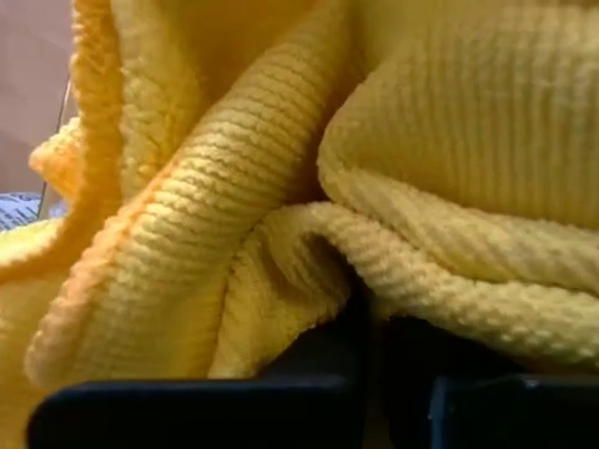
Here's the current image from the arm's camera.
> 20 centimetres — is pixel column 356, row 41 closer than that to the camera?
Yes
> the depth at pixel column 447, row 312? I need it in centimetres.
6.4 centimetres
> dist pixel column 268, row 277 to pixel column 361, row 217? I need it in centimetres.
2.3 centimetres
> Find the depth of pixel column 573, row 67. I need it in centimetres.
5.8 centimetres
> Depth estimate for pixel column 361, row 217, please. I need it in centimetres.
7.7 centimetres
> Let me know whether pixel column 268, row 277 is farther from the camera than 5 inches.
No
